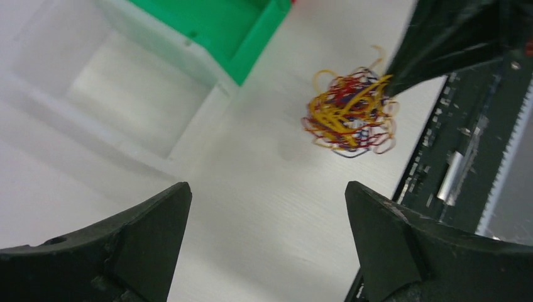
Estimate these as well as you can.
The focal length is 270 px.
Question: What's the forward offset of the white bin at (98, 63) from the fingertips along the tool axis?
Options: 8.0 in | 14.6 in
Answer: 8.0 in

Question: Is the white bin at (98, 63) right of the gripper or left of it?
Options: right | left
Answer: left

